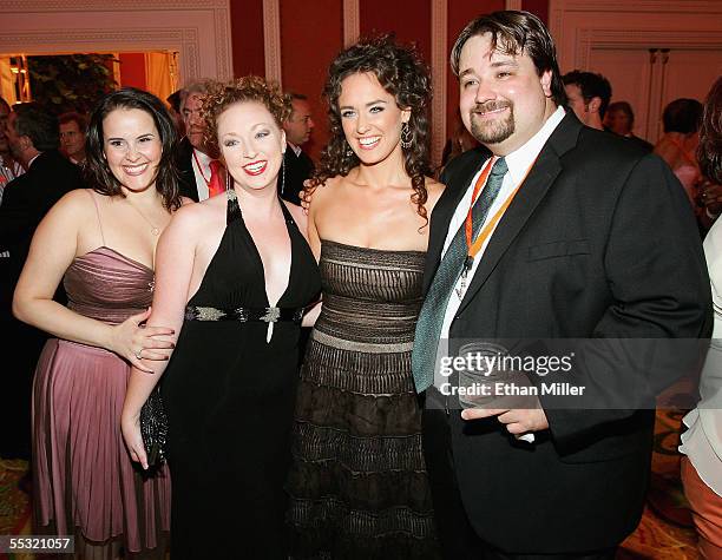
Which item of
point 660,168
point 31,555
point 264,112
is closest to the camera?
point 660,168

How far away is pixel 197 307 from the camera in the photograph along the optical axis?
6.81 feet

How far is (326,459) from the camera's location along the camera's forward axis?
2232 mm

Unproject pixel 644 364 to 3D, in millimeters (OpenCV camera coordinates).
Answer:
(625, 187, 1383)

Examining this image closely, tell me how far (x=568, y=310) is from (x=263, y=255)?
1061mm

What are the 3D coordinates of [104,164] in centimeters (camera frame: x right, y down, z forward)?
(-89, -40, 218)

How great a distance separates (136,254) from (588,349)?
4.88 ft

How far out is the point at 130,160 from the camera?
84.4 inches

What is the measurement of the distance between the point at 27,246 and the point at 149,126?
1780mm

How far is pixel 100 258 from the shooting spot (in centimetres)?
210

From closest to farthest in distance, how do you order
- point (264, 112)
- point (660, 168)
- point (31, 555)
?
point (660, 168) → point (264, 112) → point (31, 555)

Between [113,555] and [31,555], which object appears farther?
[31,555]

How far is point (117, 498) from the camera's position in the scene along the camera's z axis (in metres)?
2.22

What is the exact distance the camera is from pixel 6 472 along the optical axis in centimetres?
363

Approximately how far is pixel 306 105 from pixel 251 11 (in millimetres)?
1801

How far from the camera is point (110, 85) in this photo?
8898 mm

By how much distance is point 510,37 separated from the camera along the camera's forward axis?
164 centimetres

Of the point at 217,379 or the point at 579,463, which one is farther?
the point at 217,379

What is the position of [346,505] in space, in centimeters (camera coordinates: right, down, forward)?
(-5, 80, 223)

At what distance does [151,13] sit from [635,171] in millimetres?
6400

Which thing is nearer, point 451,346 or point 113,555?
point 451,346

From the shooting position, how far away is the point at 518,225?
1.52 m

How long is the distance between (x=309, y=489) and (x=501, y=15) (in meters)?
1.66
